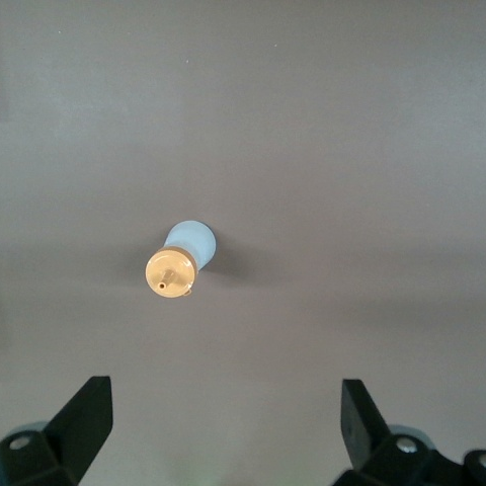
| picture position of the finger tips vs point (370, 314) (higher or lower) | lower |
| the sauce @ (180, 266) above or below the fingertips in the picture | above |
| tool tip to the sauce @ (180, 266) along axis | 25 cm |
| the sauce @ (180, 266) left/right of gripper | left |
